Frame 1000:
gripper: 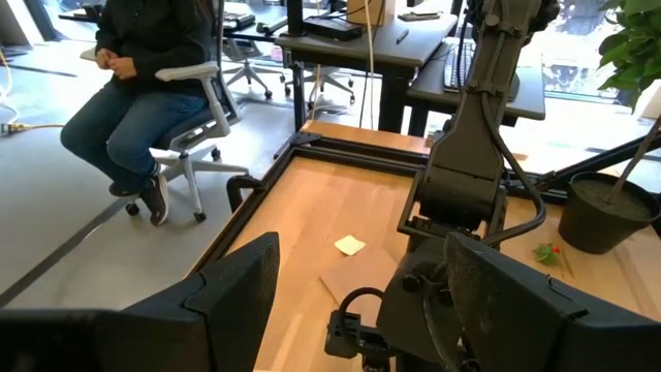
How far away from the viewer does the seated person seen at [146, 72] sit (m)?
Approximately 1.31 m.
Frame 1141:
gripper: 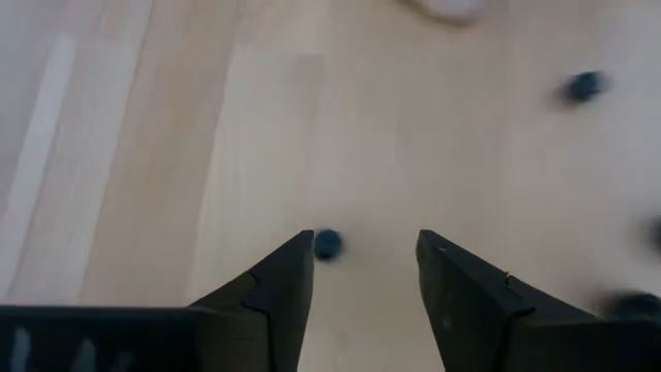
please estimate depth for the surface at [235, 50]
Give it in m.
Approximately 0.17 m.
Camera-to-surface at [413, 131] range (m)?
Approximately 0.17 m.
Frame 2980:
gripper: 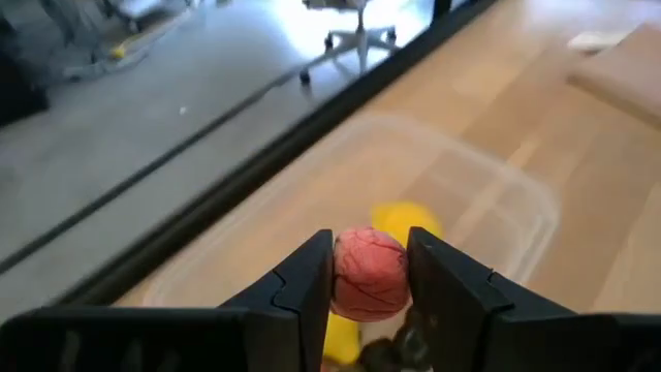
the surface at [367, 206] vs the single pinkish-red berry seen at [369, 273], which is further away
The surface at [367, 206].
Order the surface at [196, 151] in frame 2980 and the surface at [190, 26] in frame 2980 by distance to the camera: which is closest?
The surface at [196, 151] in frame 2980.
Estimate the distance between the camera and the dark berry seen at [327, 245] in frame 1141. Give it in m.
Approximately 0.16 m.
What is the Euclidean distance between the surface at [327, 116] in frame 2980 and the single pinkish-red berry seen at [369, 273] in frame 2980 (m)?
Approximately 0.24 m.
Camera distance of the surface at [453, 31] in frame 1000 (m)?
Approximately 1.25 m.
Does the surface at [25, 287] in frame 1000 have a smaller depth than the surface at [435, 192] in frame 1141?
No.
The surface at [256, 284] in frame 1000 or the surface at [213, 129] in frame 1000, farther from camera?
The surface at [213, 129] in frame 1000.
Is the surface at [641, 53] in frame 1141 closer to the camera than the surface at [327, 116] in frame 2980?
Yes.
